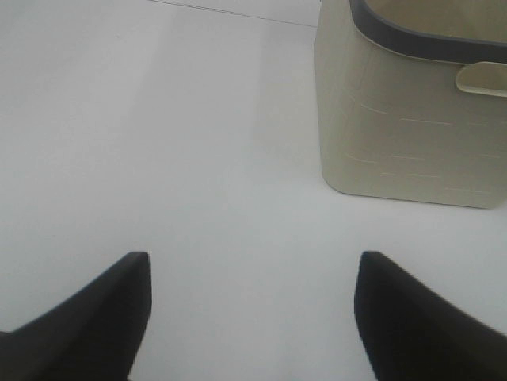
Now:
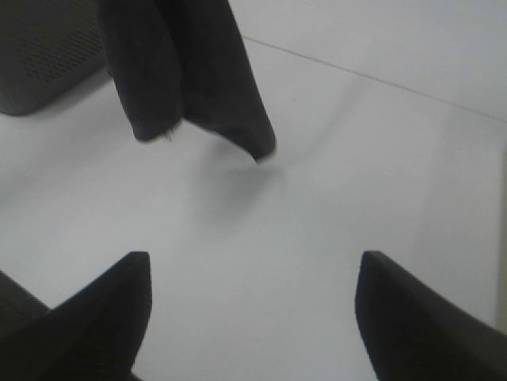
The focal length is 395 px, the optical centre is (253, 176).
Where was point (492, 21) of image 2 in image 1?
out of view
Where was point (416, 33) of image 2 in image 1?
out of view
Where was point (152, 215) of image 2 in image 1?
out of view
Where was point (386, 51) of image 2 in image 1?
out of view
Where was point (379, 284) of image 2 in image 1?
on the gripper
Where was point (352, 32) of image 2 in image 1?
out of view
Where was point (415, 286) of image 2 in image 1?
on the gripper
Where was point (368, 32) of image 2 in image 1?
out of view
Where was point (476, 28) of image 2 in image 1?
out of view
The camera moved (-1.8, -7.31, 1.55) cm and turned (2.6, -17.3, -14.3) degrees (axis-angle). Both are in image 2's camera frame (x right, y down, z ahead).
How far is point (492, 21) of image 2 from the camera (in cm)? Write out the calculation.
Match in image 1: out of view, so can't triangulate
Estimated depth ≈ 68.5 cm
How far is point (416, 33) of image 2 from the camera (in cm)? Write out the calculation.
Match in image 1: out of view, so can't triangulate
Estimated depth ≈ 65.1 cm
